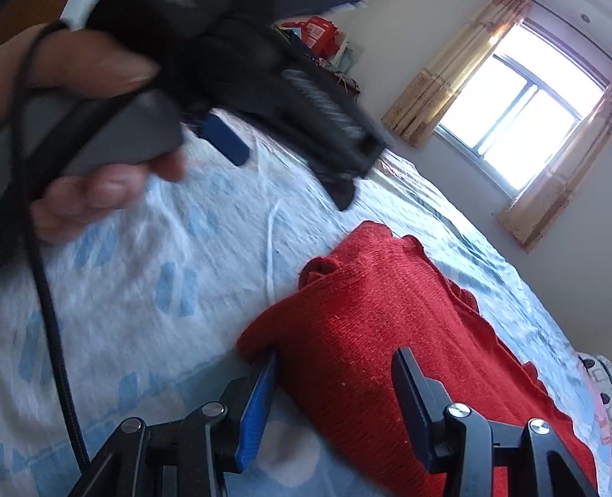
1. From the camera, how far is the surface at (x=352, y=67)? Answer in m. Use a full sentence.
In camera coordinates, the surface at (x=352, y=67) has a depth of 2.22m.
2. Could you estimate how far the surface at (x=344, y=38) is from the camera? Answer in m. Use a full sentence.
The camera's distance to the surface at (x=344, y=38) comes out to 1.95m.
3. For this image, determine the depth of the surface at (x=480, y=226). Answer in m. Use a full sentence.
Looking through the camera, the surface at (x=480, y=226) is about 1.80m away.
